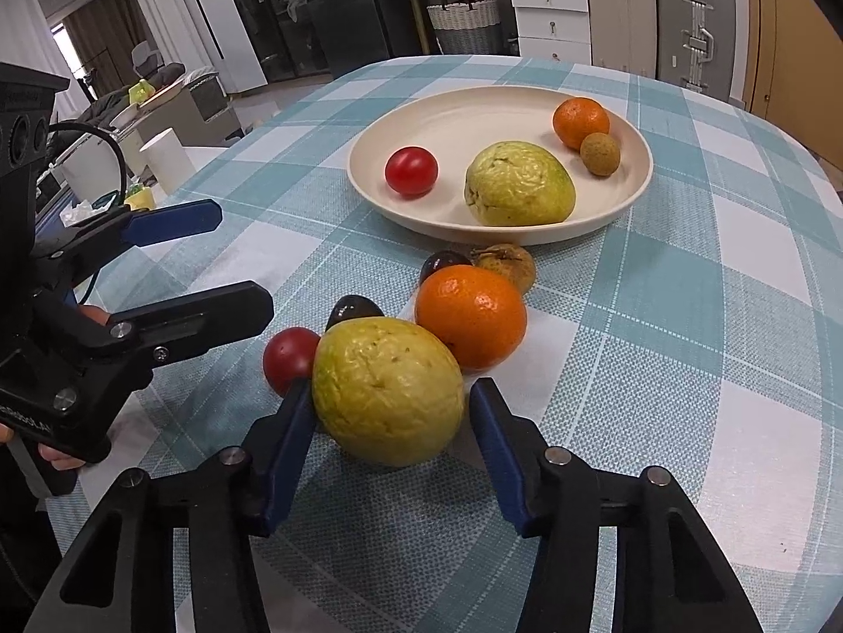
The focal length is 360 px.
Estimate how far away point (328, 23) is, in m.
1.72
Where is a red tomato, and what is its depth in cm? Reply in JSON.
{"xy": [412, 168], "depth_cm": 20.8}
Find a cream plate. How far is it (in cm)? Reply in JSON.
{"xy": [458, 123], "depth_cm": 27.8}
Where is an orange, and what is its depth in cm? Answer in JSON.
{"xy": [467, 305], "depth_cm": 12.2}
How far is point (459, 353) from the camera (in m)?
0.13
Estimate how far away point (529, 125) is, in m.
0.26
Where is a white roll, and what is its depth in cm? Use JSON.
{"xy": [165, 157], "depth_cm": 53.3}
